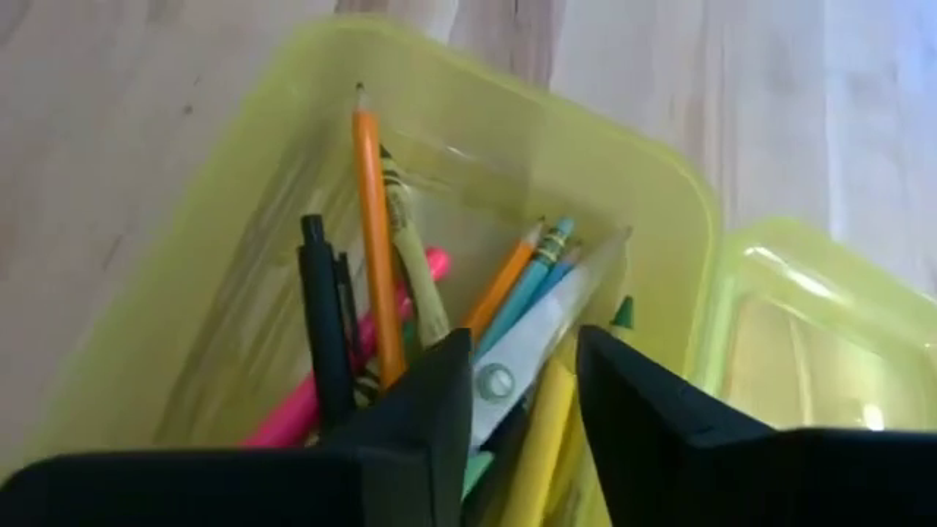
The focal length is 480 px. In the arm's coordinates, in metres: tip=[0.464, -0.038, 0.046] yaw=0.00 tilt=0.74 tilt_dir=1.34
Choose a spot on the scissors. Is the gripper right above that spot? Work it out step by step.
Scissors: pixel (530, 347)
Where the gripper would land: (494, 364)
Gap right in the image ≈ 0.012 m
Gap up in the image ≈ 0.006 m
Image right, in the arm's axes = (cos(yaw), sin(yaw)) = (cos(0.00), sin(0.00)) = (1.000, 0.000)
Image up, in the arm's axes = (-sin(yaw), cos(yaw)) = (0.000, 1.000)
Move = gap right × image right + gap up × image up = 0.012 × (1.000, 0.000) + 0.006 × (0.000, 1.000) = (0.012, 0.006) m
Target = tip + move = (0.464, -0.038) + (0.012, 0.006) = (0.476, -0.032) m
Distance to move = √(0.012² + 0.006²) = 0.013 m
Lined up (within 0.02 m)? 0.013 < 0.02, so yes
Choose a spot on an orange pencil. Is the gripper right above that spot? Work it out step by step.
Orange pencil: pixel (375, 233)
Where the gripper would land: (494, 364)
Gap right in the image ≈ -0.036 m
Gap up in the image ≈ 0.034 m
Image right, in the arm's axes = (cos(yaw), sin(yaw)) = (cos(0.00), sin(0.00)) = (1.000, 0.000)
Image up, in the arm's axes = (-sin(yaw), cos(yaw)) = (0.000, 1.000)
Move = gap right × image right + gap up × image up = -0.036 × (1.000, 0.000) + 0.034 × (0.000, 1.000) = (-0.036, 0.034) m
Target = tip + move = (0.464, -0.038) + (-0.036, 0.034) = (0.428, -0.004) m
Distance to move = √((-0.036)² + 0.034²) = 0.050 m
Lined up (within 0.02 m)? 0.050 ≥ 0.02, so no
